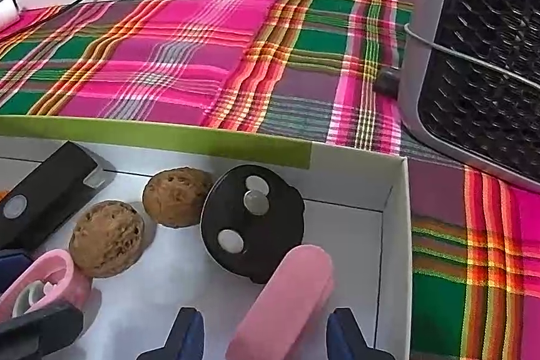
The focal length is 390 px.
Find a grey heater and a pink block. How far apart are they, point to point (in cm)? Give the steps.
Grey heater: at (526, 63), depth ≈ 12.3 cm
Pink block: at (300, 287), depth ≈ 12.2 cm
Gap across the image ≈ 13.1 cm
Depth gap = 12.3 - 12.2 = 0.1 cm
Total distance = √(gap across the image² + depth gap²) = √(13.1² + 0.1²) = 13.1 cm
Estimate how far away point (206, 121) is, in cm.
20.4
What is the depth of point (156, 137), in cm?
15.9
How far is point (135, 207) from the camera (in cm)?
17.1
